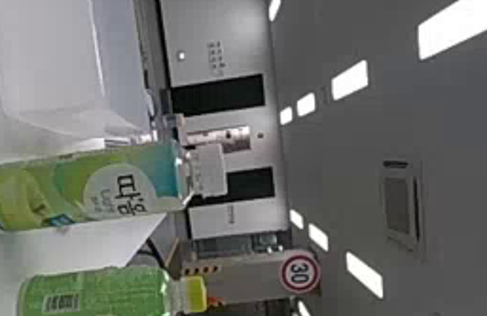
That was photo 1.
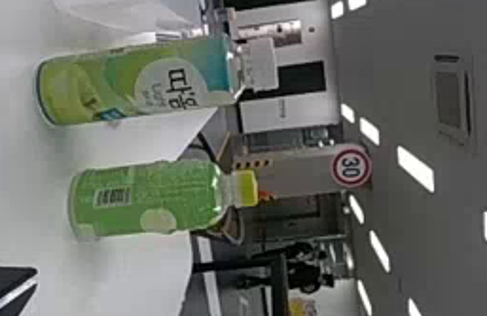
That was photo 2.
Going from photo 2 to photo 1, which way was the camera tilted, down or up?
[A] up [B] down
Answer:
[A] up
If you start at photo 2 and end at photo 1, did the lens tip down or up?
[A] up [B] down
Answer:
[A] up
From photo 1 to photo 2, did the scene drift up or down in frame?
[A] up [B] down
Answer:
[A] up
